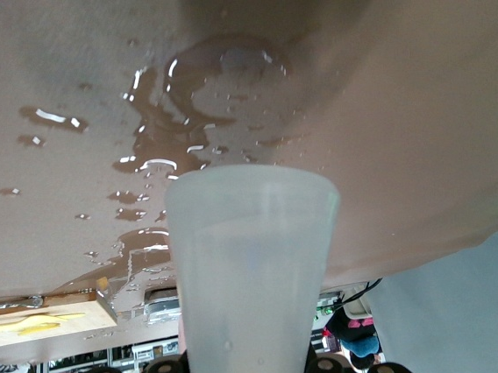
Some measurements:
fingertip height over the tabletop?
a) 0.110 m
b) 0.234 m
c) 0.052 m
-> a) 0.110 m
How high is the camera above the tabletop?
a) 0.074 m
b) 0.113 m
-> b) 0.113 m
